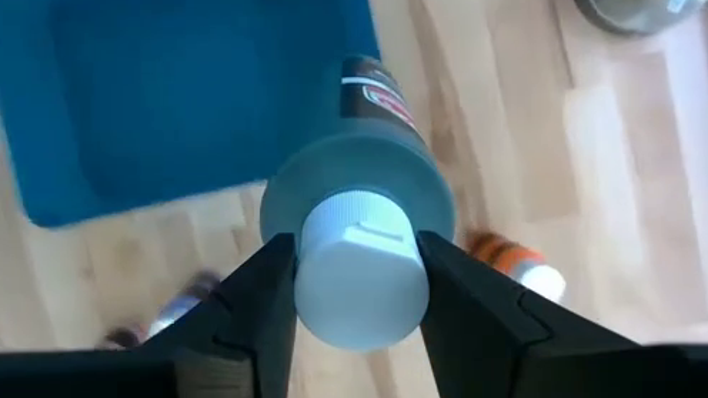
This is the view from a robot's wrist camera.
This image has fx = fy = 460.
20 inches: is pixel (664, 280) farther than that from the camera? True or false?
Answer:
False.
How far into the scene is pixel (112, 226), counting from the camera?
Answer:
14.3 inches.
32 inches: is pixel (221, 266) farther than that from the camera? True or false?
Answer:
False.
